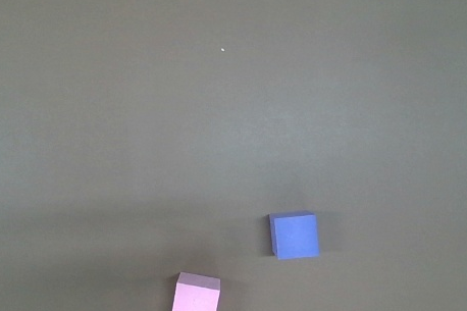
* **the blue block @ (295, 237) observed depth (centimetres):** 55.9
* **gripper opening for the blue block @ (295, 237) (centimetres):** 6.6
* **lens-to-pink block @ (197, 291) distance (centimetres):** 56.7
